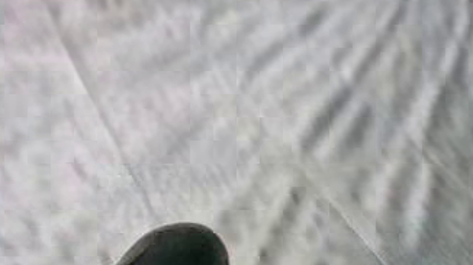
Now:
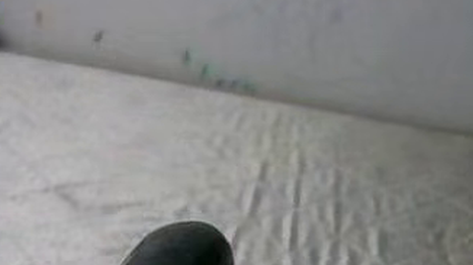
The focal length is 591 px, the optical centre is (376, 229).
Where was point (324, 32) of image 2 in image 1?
out of view
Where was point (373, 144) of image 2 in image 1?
out of view
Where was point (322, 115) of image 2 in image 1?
out of view
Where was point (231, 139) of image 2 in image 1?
out of view
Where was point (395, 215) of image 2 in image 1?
out of view
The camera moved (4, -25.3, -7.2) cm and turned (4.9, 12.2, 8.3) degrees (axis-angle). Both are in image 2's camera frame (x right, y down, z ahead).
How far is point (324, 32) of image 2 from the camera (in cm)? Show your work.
In image 1: out of view, so can't triangulate
Depth ≈ 130.4 cm
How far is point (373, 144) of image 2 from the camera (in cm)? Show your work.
In image 1: out of view, so can't triangulate
Depth ≈ 124.6 cm
